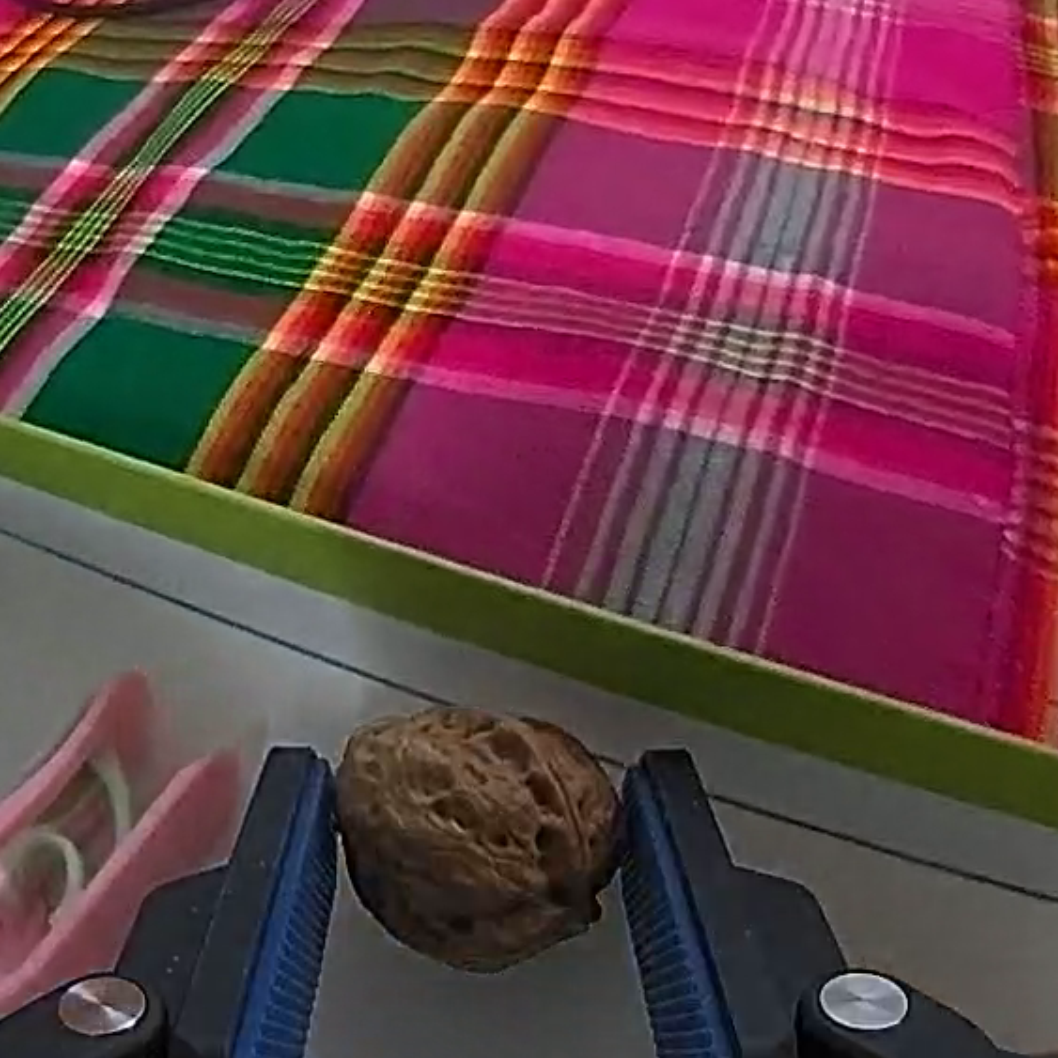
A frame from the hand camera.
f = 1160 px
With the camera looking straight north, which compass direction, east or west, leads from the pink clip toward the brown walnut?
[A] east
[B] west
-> A
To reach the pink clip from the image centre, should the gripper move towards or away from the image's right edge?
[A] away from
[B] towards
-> A
